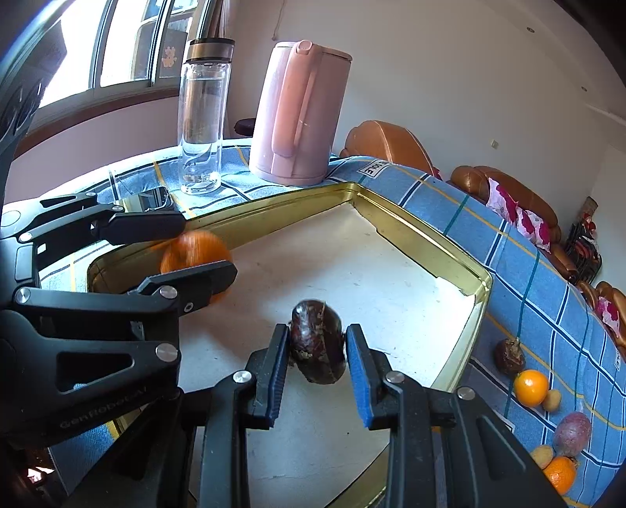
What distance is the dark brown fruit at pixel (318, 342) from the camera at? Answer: 0.103 m
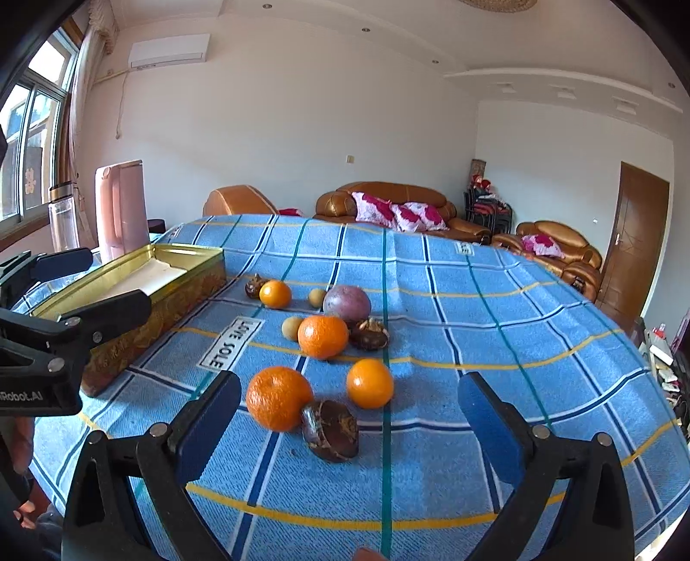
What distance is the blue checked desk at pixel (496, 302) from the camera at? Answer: 0.355 m
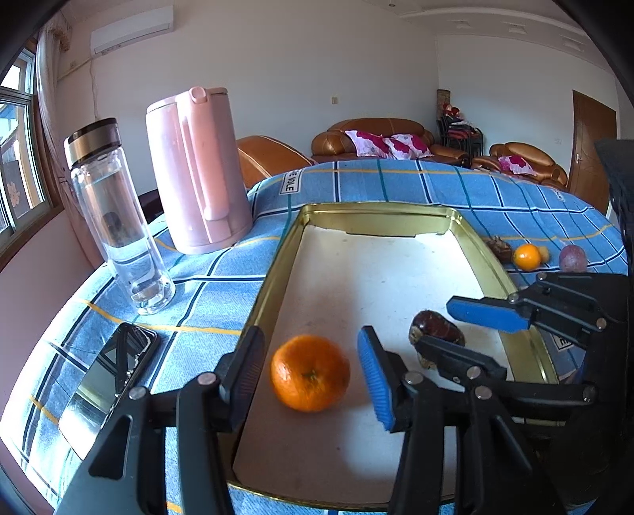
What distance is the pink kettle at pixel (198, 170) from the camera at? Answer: 0.223 m
